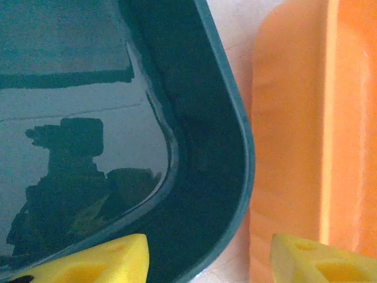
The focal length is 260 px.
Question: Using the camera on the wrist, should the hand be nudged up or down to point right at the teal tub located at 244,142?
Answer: up

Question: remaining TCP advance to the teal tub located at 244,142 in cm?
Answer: 3.4

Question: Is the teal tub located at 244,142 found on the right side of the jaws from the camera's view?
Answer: yes

